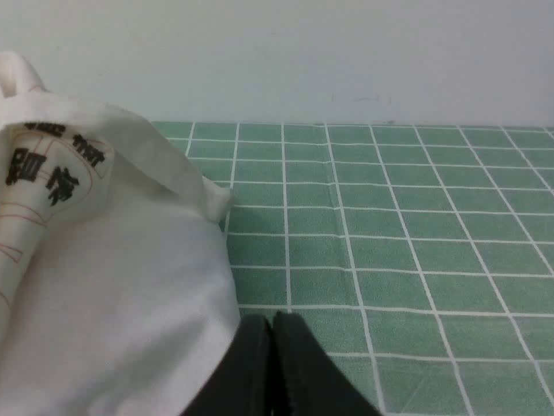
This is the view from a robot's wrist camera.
camera depth of the spot at pixel 29,153 (m): 0.234
proximity winner the spot at pixel 40,143 vs the spot at pixel 245,339: spot at pixel 245,339
more distant of the spot at pixel 47,218 / the spot at pixel 212,173: spot at pixel 212,173
depth reading for the spot at pixel 318,391 (m): 0.082
the spot at pixel 313,375 camera depth (m): 0.087
